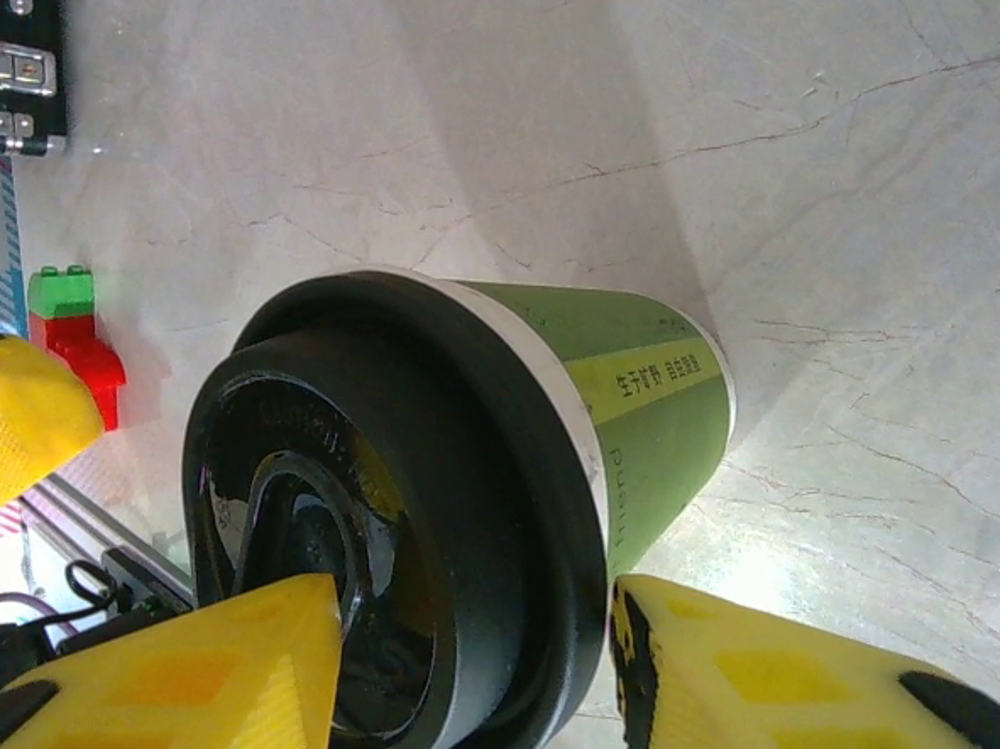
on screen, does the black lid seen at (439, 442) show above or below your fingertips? above
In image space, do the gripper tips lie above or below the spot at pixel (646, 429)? below
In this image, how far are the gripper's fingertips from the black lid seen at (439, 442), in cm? 2.5 cm
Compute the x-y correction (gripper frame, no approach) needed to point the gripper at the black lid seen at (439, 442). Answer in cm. left: 0.5 cm / up: 2.4 cm
